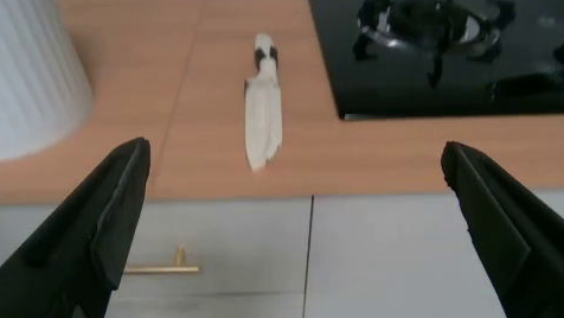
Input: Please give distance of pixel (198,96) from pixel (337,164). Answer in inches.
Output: Somewhere around 7.7 in.
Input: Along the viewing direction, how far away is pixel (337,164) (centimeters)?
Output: 38.6 cm or so.
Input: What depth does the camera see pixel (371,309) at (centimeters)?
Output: Somewhere near 62.2 cm.
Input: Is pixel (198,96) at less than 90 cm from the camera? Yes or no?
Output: yes
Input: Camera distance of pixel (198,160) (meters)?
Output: The depth is 0.387 m.
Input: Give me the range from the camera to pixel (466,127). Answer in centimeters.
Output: Pixel (466,127) sits about 42.7 cm away.
